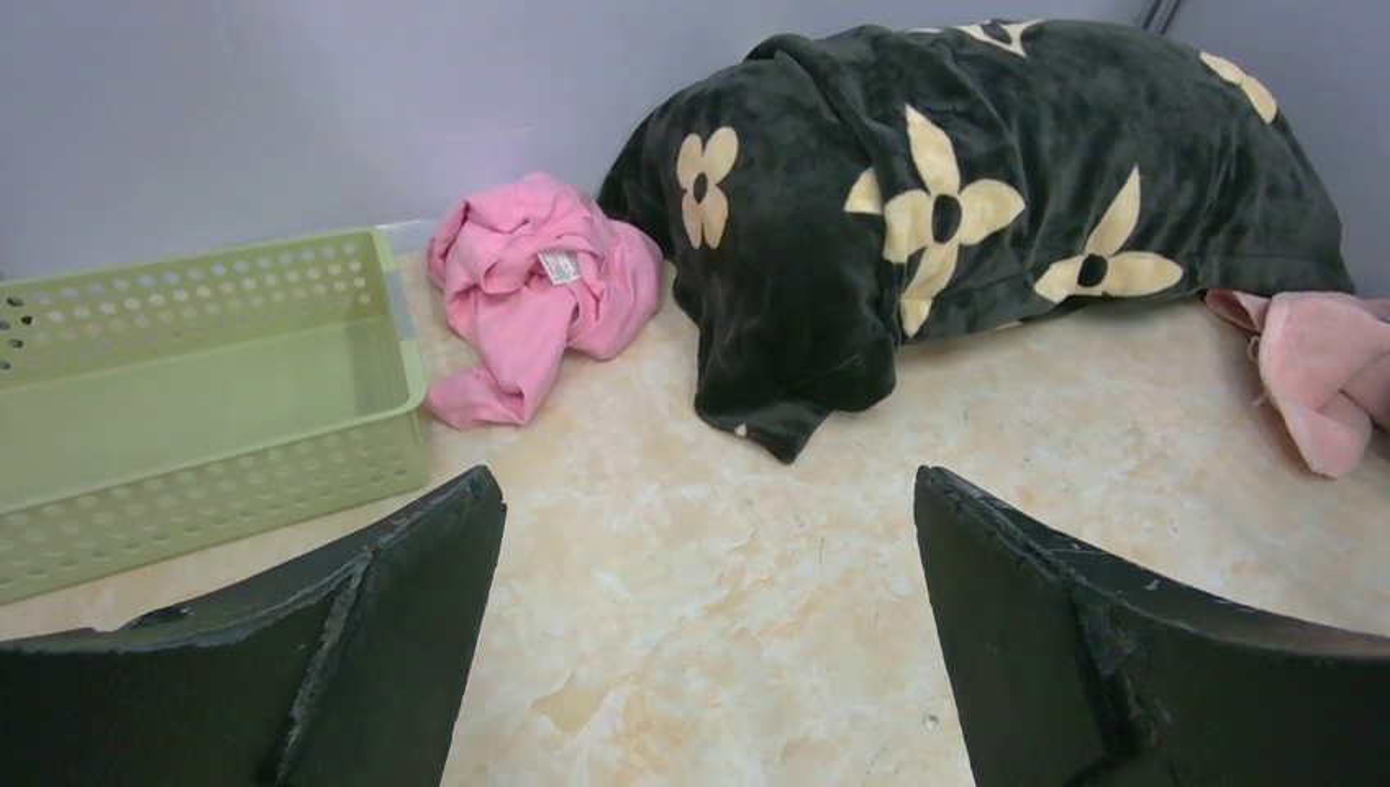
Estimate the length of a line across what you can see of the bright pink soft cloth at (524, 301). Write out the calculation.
Physical span ~ 17.6 cm
Endpoints: (445, 301), (658, 301)
Span in pixels = 658 - 445 = 213 px
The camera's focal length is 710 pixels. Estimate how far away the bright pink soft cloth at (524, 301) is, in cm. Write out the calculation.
Distance = focal length * physical span / span in pixels = 710 * 17.6 / 213 = 58.7 cm
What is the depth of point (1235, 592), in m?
0.47
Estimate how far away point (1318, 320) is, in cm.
61.1
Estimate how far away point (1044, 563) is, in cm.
9.4
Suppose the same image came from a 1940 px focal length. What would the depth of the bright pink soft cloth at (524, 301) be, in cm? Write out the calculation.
Distance = focal length * physical span / span in pixels = 1940 * 17.6 / 213 = 160.3 cm
